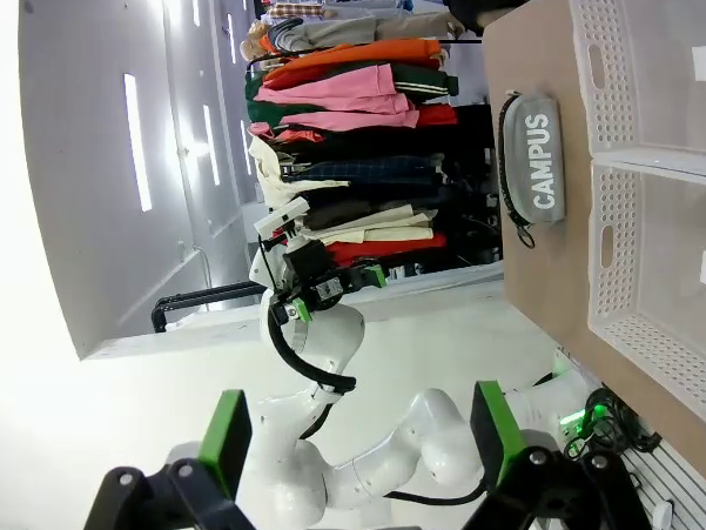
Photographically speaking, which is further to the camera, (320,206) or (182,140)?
(182,140)

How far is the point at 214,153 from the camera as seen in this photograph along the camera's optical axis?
15.599 ft

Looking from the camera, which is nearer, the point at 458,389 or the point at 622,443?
the point at 622,443

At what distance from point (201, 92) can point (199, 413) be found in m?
3.898

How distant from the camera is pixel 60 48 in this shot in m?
1.817

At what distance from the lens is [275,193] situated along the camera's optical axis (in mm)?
1872

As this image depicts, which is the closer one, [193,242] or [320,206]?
[320,206]

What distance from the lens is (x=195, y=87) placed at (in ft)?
14.069

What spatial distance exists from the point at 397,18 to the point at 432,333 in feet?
7.681

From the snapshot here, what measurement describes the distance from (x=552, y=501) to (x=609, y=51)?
48.5 cm

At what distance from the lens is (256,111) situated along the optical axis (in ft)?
5.818

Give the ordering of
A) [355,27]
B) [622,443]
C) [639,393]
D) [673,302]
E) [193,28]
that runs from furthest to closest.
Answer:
[193,28] > [355,27] > [622,443] > [639,393] > [673,302]

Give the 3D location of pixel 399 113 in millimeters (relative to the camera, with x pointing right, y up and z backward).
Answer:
(188, 608, -1637)

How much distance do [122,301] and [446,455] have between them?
2350 millimetres

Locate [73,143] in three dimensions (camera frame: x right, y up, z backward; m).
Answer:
(-1.597, 0.697, -2.008)

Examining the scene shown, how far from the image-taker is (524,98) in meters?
0.576

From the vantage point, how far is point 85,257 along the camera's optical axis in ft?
6.789

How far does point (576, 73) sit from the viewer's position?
50.6 centimetres

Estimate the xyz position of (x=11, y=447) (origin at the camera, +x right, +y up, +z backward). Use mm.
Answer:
(-2109, -1108, -1836)

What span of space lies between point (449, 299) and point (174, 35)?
3795 mm

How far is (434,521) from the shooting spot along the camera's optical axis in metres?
2.035

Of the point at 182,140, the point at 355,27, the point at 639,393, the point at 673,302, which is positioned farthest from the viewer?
the point at 182,140

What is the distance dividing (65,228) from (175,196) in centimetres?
167.4
